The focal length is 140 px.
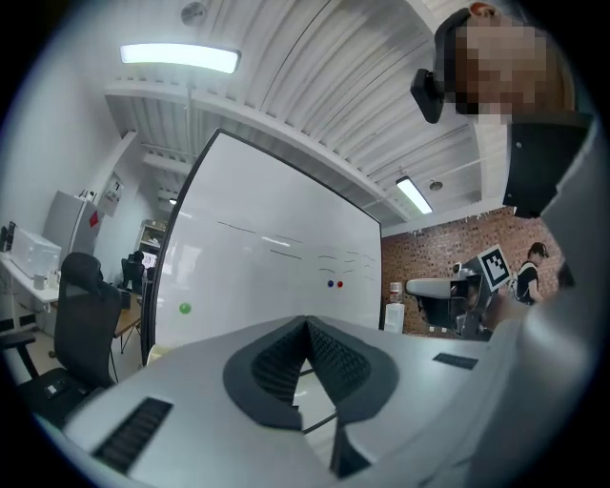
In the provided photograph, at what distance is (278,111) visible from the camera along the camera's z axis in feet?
4.46

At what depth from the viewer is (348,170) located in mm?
2013

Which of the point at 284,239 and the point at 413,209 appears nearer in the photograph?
the point at 284,239

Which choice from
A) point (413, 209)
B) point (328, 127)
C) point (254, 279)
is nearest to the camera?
point (254, 279)

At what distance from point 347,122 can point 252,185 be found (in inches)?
68.02

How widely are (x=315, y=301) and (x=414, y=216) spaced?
3.81 metres

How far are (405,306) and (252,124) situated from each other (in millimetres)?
4267

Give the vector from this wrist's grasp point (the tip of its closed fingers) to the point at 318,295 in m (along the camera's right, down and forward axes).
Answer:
(0.051, 0.184, 0.504)

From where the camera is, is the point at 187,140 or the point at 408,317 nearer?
the point at 187,140

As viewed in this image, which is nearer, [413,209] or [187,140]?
[187,140]

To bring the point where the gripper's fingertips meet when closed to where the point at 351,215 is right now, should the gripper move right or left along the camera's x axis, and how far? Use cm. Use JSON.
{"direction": "right", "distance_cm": 28.0}

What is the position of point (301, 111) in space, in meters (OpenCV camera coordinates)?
(-0.046, -1.551, 1.356)

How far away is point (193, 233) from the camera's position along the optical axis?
0.37 m

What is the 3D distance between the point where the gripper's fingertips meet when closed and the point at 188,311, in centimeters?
42.5

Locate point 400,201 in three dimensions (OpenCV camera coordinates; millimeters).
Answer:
(2144, -928, 2833)

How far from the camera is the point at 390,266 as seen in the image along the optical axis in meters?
3.26

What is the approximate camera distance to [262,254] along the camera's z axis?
19.33 inches

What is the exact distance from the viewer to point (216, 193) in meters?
0.42

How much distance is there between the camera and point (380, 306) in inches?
37.58

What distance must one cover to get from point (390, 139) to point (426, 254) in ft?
8.48

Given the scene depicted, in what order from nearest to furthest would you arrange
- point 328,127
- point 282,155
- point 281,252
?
1. point 281,252
2. point 328,127
3. point 282,155

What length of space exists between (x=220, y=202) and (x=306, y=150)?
169.5 cm

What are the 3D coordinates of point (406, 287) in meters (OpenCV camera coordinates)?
(0.162, 0.072, 0.197)

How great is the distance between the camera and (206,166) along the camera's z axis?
40.9 cm

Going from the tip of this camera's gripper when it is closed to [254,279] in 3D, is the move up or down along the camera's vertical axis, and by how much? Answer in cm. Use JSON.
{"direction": "down", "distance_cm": 7.1}

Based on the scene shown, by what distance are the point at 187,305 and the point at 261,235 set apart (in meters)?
0.32

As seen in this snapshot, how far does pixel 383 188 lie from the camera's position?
2535 mm
